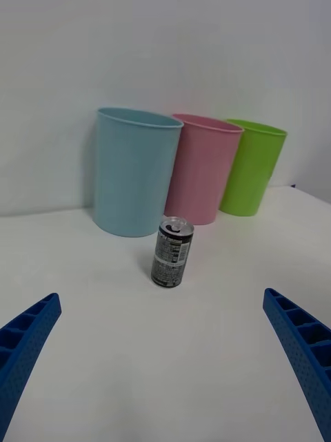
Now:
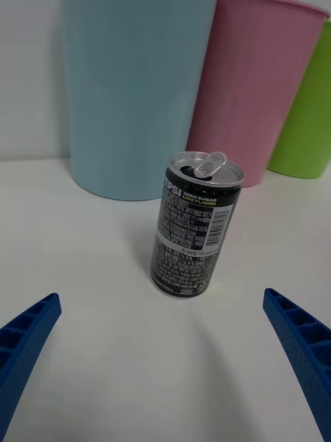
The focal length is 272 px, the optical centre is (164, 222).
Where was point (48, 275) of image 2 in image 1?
[99, 279]
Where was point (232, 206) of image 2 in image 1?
[189, 243]
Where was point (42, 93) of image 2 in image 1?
[76, 170]
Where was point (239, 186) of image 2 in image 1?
[192, 234]
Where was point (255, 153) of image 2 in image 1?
[208, 204]
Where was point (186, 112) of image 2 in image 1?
[166, 186]
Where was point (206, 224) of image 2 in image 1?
[178, 251]
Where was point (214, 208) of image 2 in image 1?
[181, 244]
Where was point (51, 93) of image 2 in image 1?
[81, 169]
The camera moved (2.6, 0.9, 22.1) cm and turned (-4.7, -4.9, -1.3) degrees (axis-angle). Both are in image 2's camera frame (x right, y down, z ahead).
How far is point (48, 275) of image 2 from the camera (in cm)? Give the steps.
Same point in image 1: (99, 279)
Lens distortion: small
Corrected for the turn = (99, 279) rotated by (4.7, 4.9, 1.3) degrees = (123, 254)
Parallax in x = 123 - 48 = 75 px
Pixels from centre = 123 - 164 = -41 px
Depth = (focal length × move right - pixels from centre × move ahead) / parallax = (272 × 2.6 - (-41) × 22.1) / 75 = (707.2 - (-906.1)) / 75 = 1613.3 / 75 = 21.5 cm
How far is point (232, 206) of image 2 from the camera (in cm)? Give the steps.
Same point in image 1: (189, 243)
Lens distortion: small
Corrected for the turn = (189, 243) rotated by (4.7, 4.9, 1.3) degrees = (212, 222)
Parallax in x = 212 - 232 = -20 px
Pixels from centre = 212 - 164 = 48 px
Depth = (focal length × move right - pixels from centre × move ahead) / parallax = (272 × 2.6 - 48 × 22.1) / (-20) = (707.2 - 1060.8) / (-20) = -353.6 / (-20) = 17.7 cm
